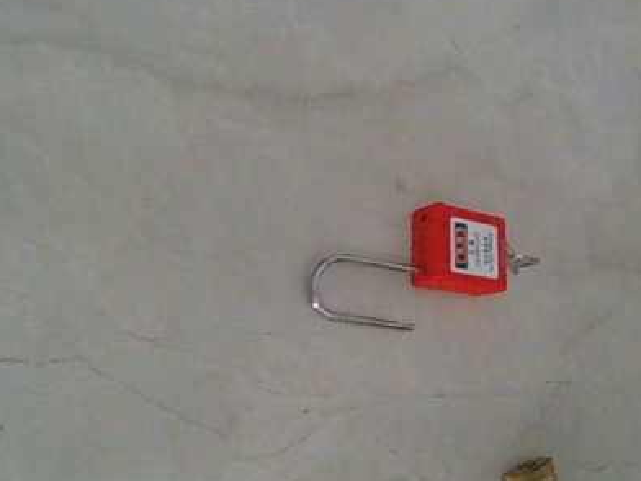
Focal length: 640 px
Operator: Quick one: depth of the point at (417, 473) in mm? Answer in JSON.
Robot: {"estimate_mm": 287}
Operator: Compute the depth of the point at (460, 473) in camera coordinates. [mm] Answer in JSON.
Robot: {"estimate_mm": 300}
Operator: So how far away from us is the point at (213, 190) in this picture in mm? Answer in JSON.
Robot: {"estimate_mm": 268}
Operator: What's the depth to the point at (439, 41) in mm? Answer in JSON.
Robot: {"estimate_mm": 358}
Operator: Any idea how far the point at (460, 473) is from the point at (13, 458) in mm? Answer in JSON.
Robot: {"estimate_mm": 195}
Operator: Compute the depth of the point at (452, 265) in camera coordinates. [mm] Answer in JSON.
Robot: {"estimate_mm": 299}
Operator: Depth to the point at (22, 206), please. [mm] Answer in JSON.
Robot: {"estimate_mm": 229}
